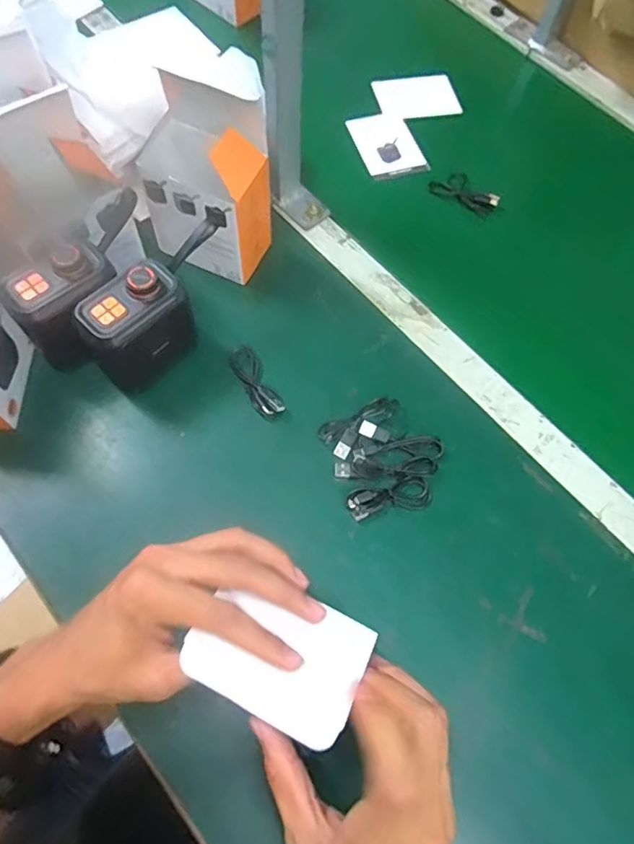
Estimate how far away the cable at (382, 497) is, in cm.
48.3
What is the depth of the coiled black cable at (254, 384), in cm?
51.8
